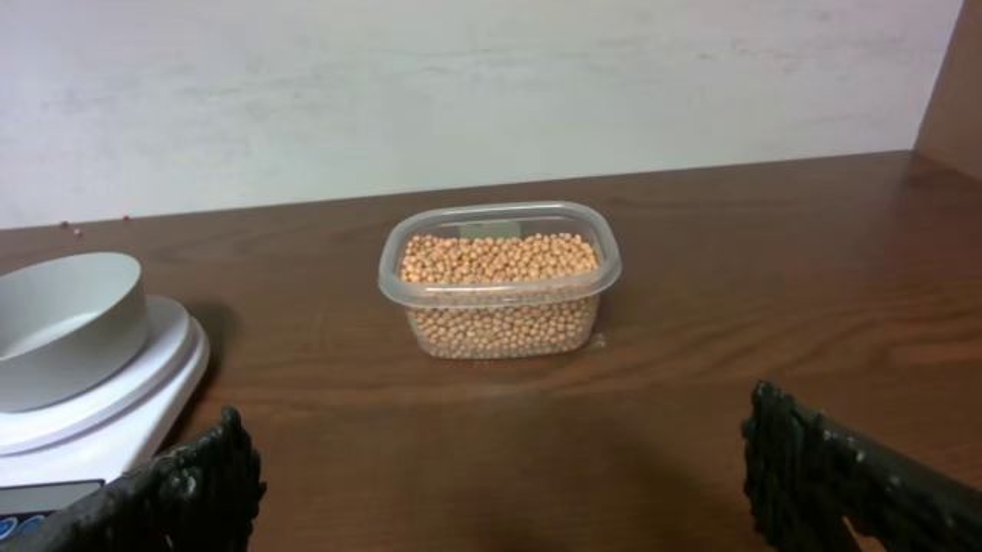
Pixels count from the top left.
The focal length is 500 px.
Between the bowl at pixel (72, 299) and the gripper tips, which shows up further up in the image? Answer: the bowl at pixel (72, 299)
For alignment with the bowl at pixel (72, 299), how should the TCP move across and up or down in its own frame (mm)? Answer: left 298 mm, down 93 mm
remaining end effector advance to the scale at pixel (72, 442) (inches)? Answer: 5.7 in
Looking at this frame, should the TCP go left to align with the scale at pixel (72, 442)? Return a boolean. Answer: true
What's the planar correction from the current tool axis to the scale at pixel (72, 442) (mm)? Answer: left 240 mm, down 136 mm
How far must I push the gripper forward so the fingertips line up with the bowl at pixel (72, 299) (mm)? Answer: 239 mm
